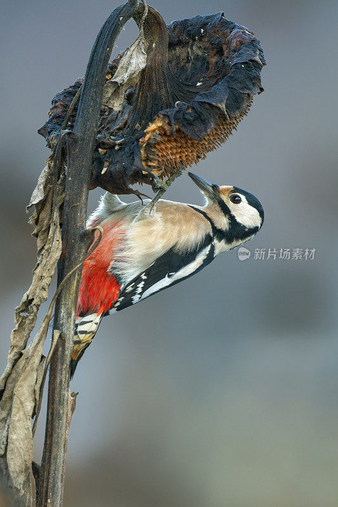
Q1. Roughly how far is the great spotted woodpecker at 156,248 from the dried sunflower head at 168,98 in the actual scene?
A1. 106 mm

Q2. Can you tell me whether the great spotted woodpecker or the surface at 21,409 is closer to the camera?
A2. the surface at 21,409

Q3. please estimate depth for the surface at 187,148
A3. 480 mm

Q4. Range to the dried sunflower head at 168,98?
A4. 504 mm

